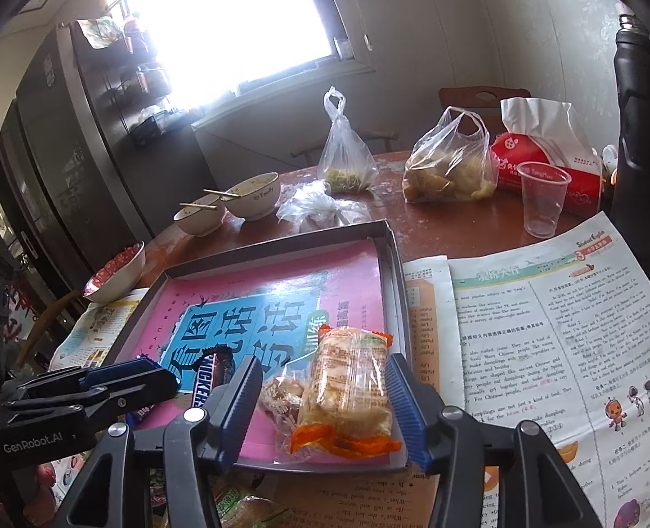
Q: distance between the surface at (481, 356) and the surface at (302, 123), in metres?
1.251 metres
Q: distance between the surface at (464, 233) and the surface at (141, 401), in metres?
0.331 metres
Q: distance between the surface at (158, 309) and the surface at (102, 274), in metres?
0.317 metres
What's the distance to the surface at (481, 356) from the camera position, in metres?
0.165 metres
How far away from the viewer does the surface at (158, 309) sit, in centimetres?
30.5 centimetres
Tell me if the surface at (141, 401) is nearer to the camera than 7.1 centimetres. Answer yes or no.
No
